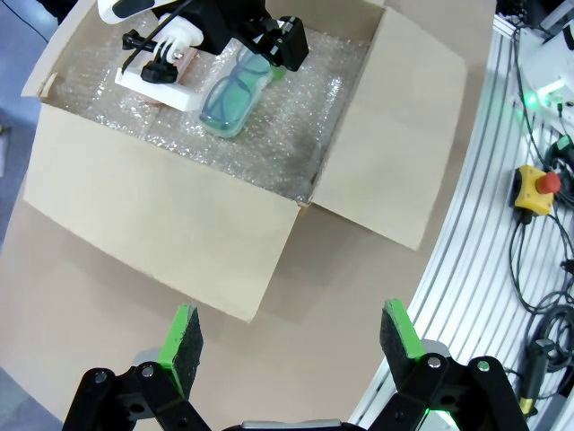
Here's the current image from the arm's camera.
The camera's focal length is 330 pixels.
**Question:** Which is at less depth: the red emergency button at pixel [538, 189] or point [237, 405]?
**Answer:** It looks like point [237, 405] is nearer.

**Question:** I'd like the distance from the camera to point [33, 278]. Roughly is fine.
**Answer:** It's roughly 38cm from the lens.

**Question:** How far away from the viewer does point [555, 252] sit? Roughly is fine.
**Answer:** It's 54cm away.

**Question:** Please determine whether point [70, 273] is closer to the camera than point [395, 156]. Answer yes or no.
**Answer:** no

**Question:** Checking: how far is point [170, 59] from the red emergency button at pixel [538, 189]? Roughly is fine.
**Answer:** Close to 62cm.

**Question:** how much further is point [499, 194] than point [170, 59] from the cam
Roughly is fine.
**Answer:** Looks like 31cm.

**Question:** What is the true 3D distance from point [33, 278] to point [555, 252]? Roughly is fine.
**Answer:** Roughly 99cm.

